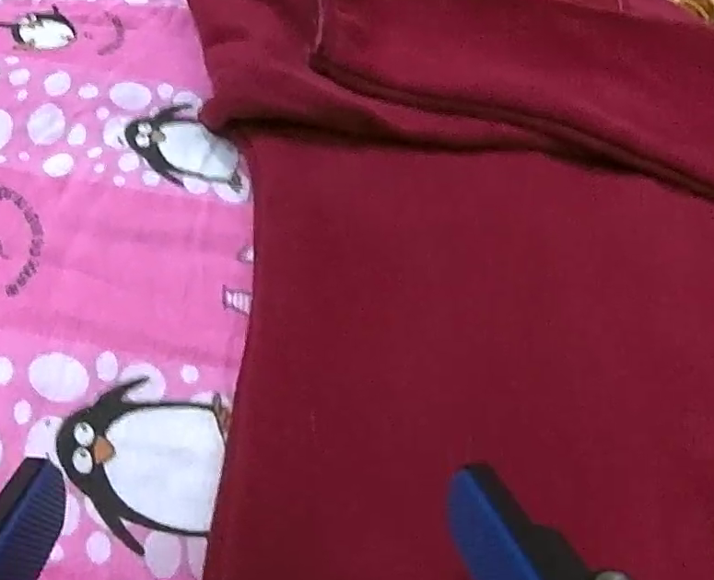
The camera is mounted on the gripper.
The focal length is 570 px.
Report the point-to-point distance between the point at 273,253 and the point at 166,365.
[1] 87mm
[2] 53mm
[2]
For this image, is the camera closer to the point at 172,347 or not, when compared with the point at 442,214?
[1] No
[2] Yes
[2]
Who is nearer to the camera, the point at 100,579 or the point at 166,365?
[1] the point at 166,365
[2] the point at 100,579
[2]
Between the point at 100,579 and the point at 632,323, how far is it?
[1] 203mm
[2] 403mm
[1]
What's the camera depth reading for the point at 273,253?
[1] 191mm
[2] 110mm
[1]
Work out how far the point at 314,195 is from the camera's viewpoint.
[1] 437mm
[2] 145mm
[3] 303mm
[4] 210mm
[4]
